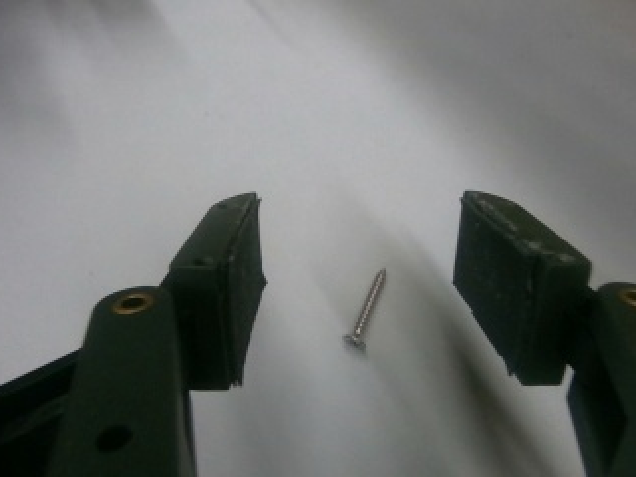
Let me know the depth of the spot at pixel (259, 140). 16.5 cm
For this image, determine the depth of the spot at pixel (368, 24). 18.2 cm
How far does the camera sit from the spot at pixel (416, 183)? 14.1 cm
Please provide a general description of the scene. A small metal screw lies on a plain, pale surface between the two jaws of an open gripper. The jaws enter from the left and right sides of the view, and soft shadows fall across the surface.
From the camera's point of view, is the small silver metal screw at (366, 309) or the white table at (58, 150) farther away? the white table
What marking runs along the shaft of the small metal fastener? Ridged screw threads.
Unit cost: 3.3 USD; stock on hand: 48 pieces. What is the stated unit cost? 3.3 USD
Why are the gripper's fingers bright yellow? The gripper's fingers are not yellow; they are dark, nearly black.
